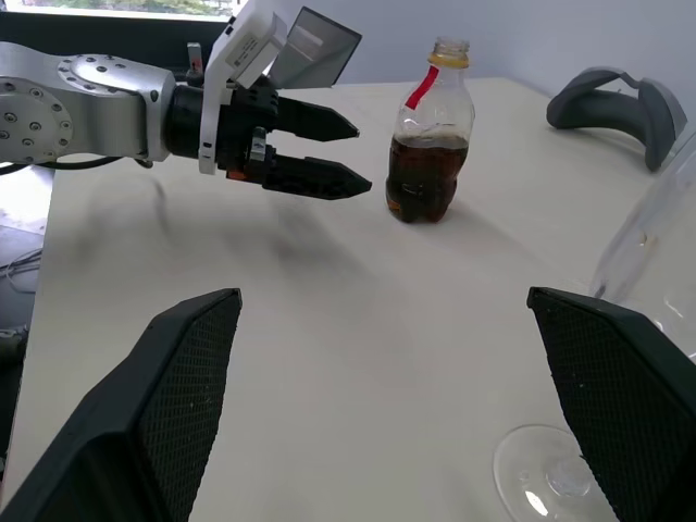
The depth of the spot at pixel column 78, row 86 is 26.4cm.
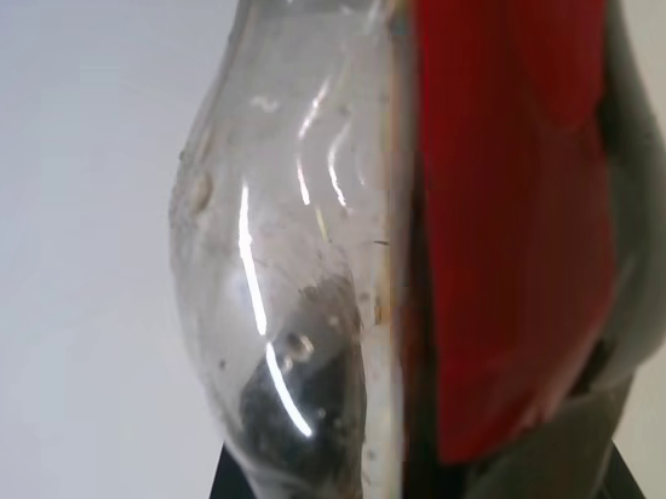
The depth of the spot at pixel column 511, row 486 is 6.2cm.
